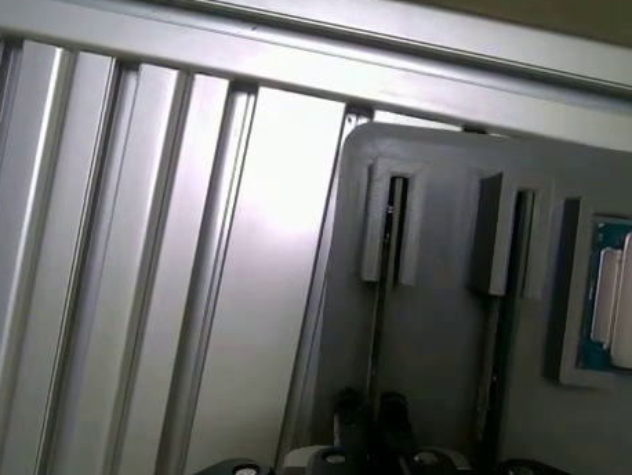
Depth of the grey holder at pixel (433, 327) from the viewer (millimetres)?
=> 176 millimetres
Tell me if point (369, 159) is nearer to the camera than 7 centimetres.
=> No
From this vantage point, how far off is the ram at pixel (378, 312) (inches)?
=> 6.9 inches
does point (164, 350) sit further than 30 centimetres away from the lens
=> No
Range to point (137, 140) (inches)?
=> 7.2 inches
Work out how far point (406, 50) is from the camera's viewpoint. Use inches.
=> 7.3 inches
